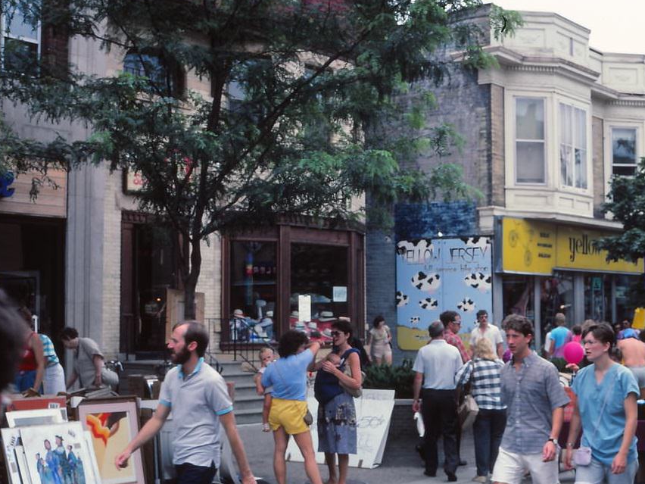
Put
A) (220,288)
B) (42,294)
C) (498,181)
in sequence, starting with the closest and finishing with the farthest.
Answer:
(42,294) < (220,288) < (498,181)

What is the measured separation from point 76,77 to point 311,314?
1123cm

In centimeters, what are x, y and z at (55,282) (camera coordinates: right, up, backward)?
(-474, -71, -1730)

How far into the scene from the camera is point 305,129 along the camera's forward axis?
43.4 feet

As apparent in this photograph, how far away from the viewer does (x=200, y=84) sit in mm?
19866

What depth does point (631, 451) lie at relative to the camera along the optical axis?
6754 mm

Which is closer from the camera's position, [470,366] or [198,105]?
[470,366]

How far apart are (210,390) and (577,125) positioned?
884 inches

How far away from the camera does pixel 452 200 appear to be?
26475 millimetres

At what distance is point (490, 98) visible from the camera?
25617 mm

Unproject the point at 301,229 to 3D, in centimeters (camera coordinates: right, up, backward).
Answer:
(-48, 28, -2242)

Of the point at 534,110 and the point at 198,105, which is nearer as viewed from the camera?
the point at 198,105

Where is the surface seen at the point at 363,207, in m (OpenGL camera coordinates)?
(0.60, 0.49, -13.96)

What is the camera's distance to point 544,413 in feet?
24.5

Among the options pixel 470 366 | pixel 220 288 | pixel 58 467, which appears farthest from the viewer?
pixel 220 288

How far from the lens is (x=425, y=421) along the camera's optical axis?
12.0 metres

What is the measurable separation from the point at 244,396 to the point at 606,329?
11.4 metres

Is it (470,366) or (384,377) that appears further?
(384,377)

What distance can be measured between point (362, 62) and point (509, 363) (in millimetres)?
5235

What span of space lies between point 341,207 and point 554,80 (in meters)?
15.6

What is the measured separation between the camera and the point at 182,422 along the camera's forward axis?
7018mm

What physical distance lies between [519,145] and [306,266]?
7.52 meters

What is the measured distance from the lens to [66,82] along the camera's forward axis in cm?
1250
